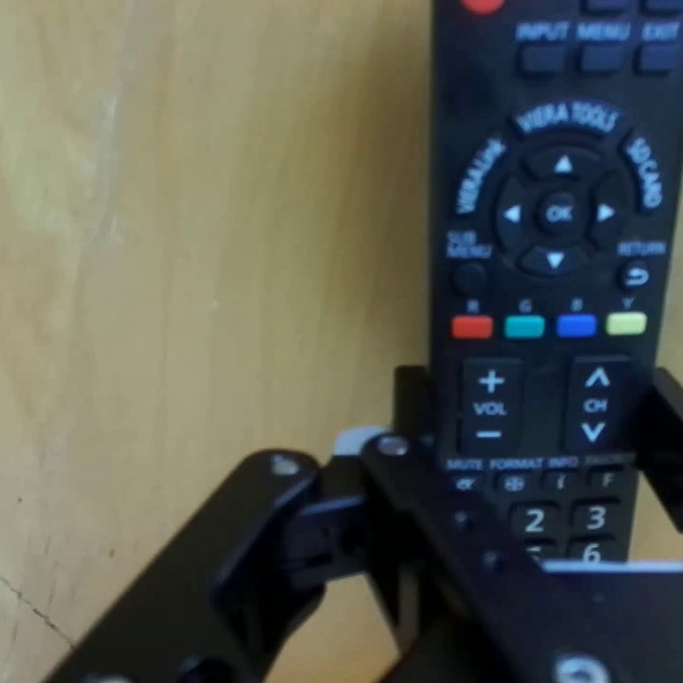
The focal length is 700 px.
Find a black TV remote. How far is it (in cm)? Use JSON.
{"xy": [562, 72], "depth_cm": 12.4}
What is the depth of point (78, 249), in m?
0.175
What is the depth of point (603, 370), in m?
0.146
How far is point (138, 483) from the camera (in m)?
0.201
